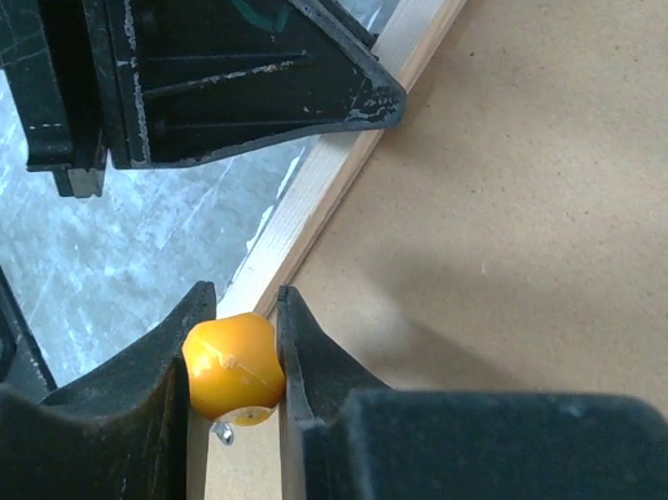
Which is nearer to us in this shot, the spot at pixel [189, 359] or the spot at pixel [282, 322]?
spot at pixel [189, 359]
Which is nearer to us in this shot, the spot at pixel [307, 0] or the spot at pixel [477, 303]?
spot at pixel [307, 0]
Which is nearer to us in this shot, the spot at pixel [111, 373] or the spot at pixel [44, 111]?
spot at pixel [111, 373]
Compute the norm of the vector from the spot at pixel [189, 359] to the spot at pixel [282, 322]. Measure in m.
0.026
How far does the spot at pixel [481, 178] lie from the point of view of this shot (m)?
0.160
